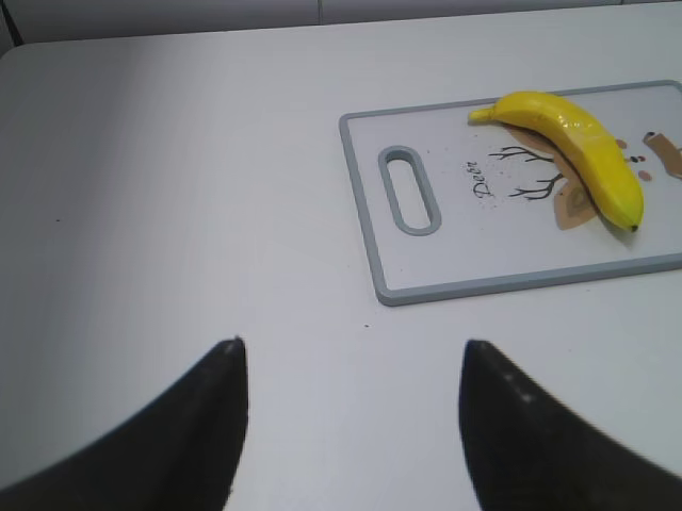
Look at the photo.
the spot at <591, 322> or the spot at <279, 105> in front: spot at <591, 322>
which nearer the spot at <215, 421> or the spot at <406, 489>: spot at <215, 421>
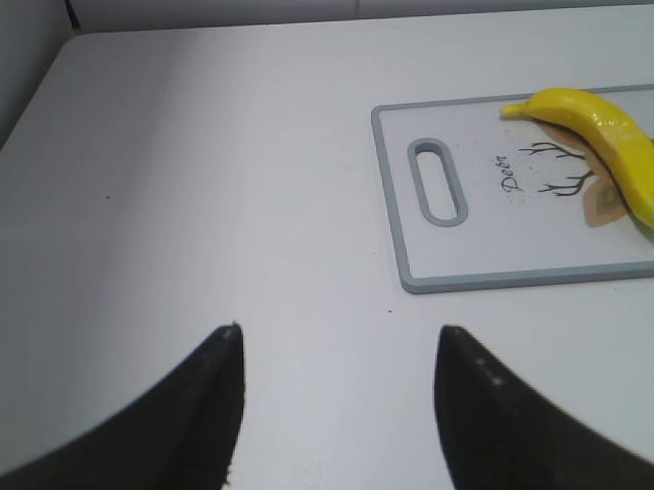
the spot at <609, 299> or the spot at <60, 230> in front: spot at <609, 299>
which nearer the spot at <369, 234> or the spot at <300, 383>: spot at <300, 383>
